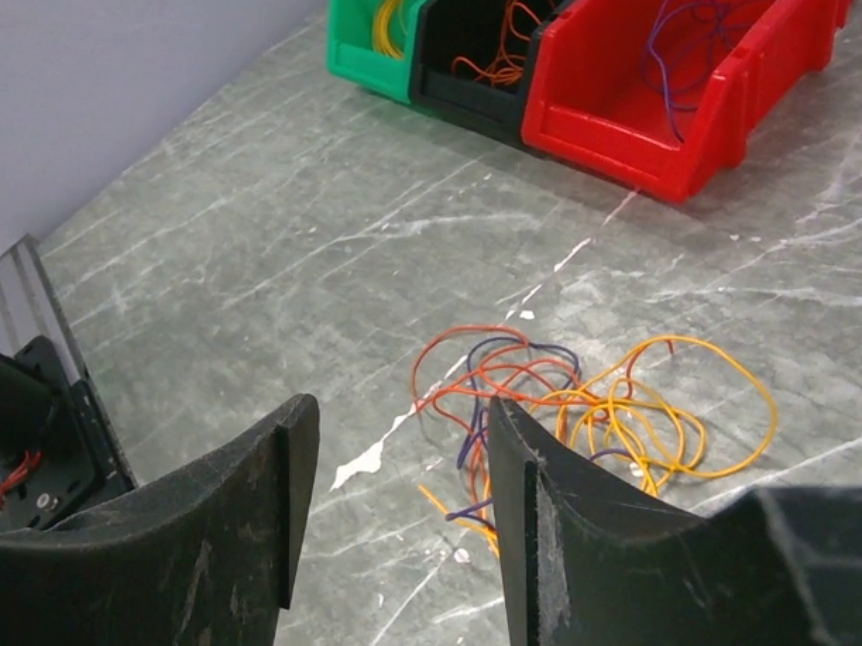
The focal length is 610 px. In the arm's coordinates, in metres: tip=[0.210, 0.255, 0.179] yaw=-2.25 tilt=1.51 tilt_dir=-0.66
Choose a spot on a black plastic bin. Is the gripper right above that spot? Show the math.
Black plastic bin: at (457, 33)
Spot straight below the gripper: (551, 582)
Error right in the image: about -0.011 m
Error up in the image: about 0.388 m
Image right, in the arm's axes = (cos(yaw), sin(yaw)) = (cos(-2.25), sin(-2.25)) = (-0.628, -0.778)
Image up, in the arm's axes = (-sin(yaw), cos(yaw)) = (0.778, -0.628)
Move = error right * image right + error up * image up = -0.011 * (-0.628, -0.778) + 0.388 * (0.778, -0.628) = (0.309, -0.235) m
New position = tip + move = (0.210, 0.255) + (0.309, -0.235) = (0.519, 0.020) m
Length of the move = sqrt(0.309^2 + (-0.235)^2) = 0.388 m
Lined up (within 0.02 m)? 0.388 >= 0.02, so no
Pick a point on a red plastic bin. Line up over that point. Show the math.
Red plastic bin: at (596, 122)
Spot straight below the gripper: (551, 582)
Error right in the image: about 0.068 m
Error up in the image: about 0.242 m
Image right, in the arm's axes = (cos(yaw), sin(yaw)) = (cos(-2.25), sin(-2.25)) = (-0.628, -0.778)
Image up, in the arm's axes = (-sin(yaw), cos(yaw)) = (0.778, -0.628)
Move = error right * image right + error up * image up = 0.068 * (-0.628, -0.778) + 0.242 * (0.778, -0.628) = (0.146, -0.205) m
New position = tip + move = (0.210, 0.255) + (0.146, -0.205) = (0.356, 0.050) m
Length of the move = sqrt(0.146^2 + (-0.205)^2) = 0.252 m
Lined up before the move (within 0.02 m)? 0.252 >= 0.02, so no
